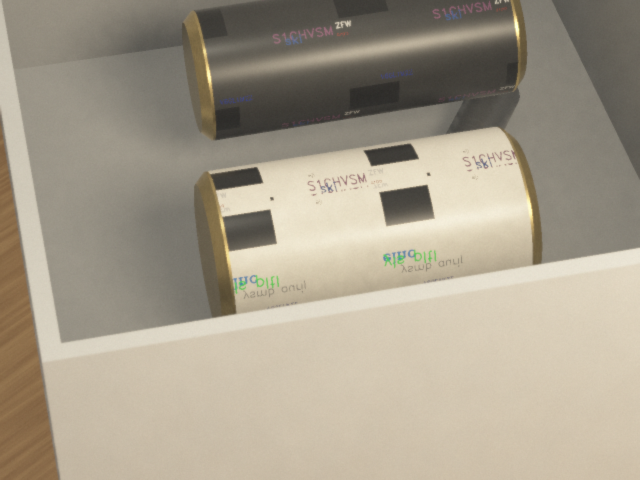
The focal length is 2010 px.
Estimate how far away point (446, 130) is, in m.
0.86
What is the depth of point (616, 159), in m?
0.84
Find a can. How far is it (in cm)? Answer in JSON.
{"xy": [365, 220], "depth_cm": 73.2}
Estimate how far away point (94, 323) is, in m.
0.78
